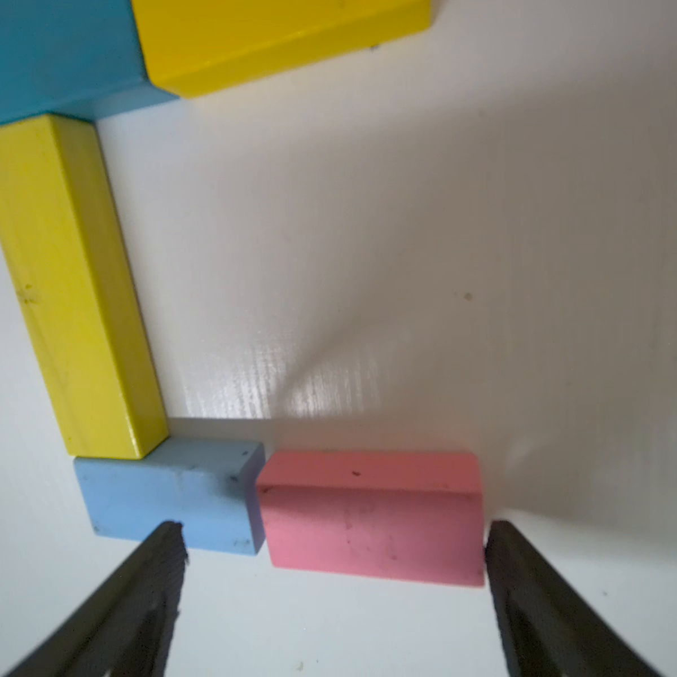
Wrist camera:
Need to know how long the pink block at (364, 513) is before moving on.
59mm

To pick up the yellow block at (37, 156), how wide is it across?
32mm

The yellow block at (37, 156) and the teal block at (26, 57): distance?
20mm

